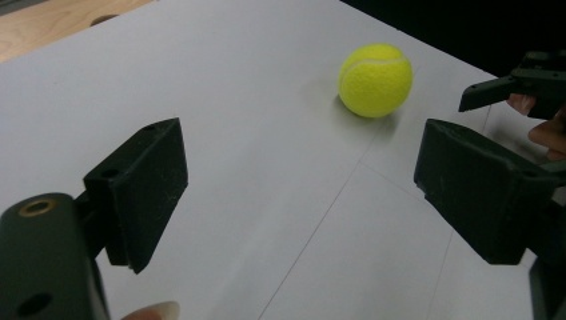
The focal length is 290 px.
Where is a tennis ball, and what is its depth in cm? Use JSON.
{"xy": [375, 70], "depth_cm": 24.3}
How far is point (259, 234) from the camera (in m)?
0.204
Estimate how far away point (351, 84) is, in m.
0.254
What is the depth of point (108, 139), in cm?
22.4
